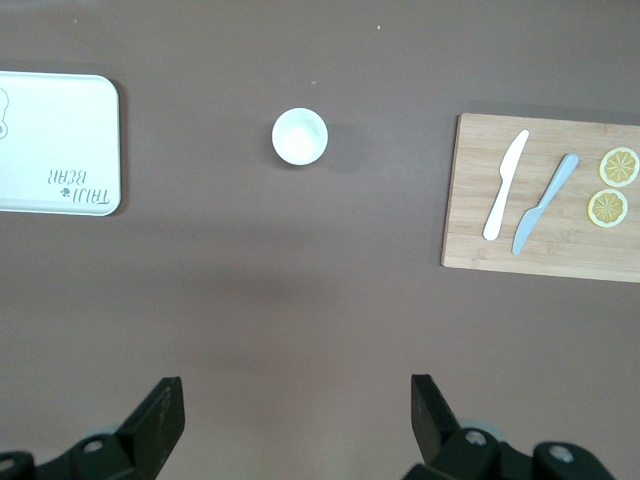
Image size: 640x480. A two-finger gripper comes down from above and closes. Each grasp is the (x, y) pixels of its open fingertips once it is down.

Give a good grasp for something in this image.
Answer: [[278, 158], [326, 120]]

